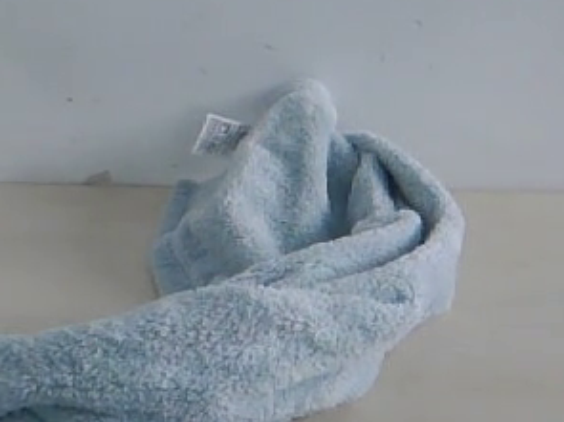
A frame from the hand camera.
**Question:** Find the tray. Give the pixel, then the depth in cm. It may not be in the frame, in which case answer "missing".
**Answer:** missing

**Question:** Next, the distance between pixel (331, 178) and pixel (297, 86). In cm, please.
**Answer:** 8.7 centimeters

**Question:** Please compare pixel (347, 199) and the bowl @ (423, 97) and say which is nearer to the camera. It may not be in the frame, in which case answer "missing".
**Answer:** missing

